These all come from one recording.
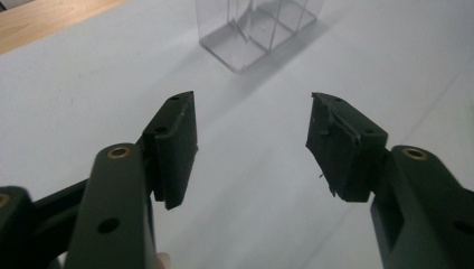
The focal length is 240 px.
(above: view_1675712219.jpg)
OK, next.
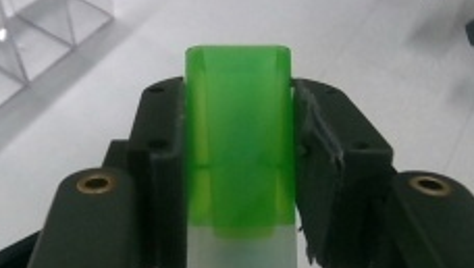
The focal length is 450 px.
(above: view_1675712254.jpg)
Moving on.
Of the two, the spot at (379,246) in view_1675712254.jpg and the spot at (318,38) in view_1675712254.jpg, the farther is the spot at (318,38) in view_1675712254.jpg.
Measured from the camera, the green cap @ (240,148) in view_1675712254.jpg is 10 centimetres away.
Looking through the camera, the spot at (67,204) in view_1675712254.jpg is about 7 centimetres away.
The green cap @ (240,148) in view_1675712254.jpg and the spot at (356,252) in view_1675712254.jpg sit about 3 centimetres from each other.
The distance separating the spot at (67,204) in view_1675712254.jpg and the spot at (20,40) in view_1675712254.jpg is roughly 21 centimetres.
